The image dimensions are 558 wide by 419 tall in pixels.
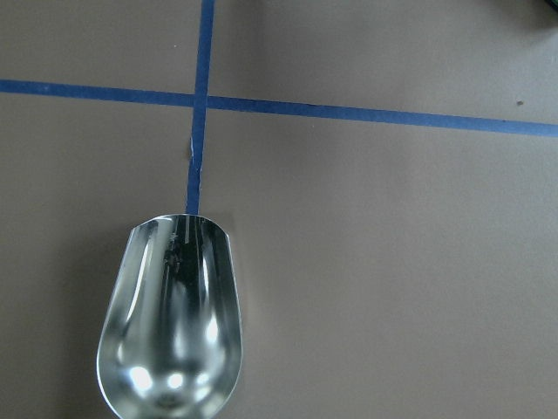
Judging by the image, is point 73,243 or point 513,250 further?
point 513,250

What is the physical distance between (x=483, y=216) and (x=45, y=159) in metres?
0.352

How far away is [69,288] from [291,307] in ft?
0.567

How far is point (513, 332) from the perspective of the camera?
0.332 m

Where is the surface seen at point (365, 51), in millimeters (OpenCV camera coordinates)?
(70, -128, 328)

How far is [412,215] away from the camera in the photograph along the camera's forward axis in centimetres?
32.8

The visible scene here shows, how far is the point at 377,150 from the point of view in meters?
0.327

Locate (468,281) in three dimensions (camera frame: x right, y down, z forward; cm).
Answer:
(15.5, 6.0, 33.0)

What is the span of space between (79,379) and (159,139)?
0.640 feet

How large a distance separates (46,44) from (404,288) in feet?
1.121

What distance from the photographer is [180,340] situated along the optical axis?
0.289 metres

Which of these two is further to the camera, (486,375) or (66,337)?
(486,375)

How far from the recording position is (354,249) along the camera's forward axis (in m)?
0.325

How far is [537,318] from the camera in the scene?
334mm

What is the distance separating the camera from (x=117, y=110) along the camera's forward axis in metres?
0.315

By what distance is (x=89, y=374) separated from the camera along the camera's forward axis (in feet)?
1.017

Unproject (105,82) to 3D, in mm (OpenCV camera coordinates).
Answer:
(-137, -98, 314)

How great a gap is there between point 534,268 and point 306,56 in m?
0.256

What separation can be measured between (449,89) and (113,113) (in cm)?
27.1

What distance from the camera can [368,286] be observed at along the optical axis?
32.5 centimetres
